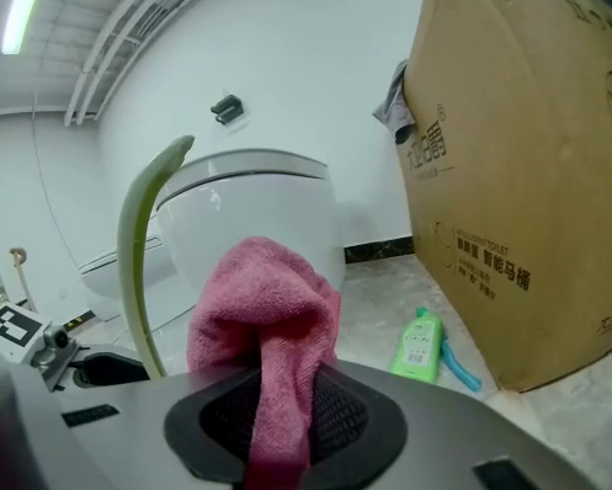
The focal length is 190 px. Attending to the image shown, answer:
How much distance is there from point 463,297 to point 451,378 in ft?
0.64

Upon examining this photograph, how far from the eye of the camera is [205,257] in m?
0.32

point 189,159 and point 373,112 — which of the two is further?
point 189,159

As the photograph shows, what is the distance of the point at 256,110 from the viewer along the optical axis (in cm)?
92.9

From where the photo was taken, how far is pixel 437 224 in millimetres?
479

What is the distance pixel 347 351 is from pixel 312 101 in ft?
3.55

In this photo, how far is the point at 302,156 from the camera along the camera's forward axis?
19.42 inches

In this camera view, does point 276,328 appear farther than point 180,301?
No

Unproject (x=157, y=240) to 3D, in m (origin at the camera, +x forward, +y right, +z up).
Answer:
(0.794, -0.759, 0.039)

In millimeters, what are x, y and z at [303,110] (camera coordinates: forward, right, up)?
(866, -5, 698)

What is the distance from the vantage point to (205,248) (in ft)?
1.03

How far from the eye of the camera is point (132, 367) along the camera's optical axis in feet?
0.40

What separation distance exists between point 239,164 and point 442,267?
58.8cm

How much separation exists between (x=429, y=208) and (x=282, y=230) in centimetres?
46.5

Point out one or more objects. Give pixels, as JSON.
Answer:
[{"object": "cloth", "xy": [265, 326]}, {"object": "curved handle", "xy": [131, 264]}]

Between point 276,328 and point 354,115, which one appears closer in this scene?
point 276,328

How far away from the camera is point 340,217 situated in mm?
961

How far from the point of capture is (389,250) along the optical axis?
919 millimetres
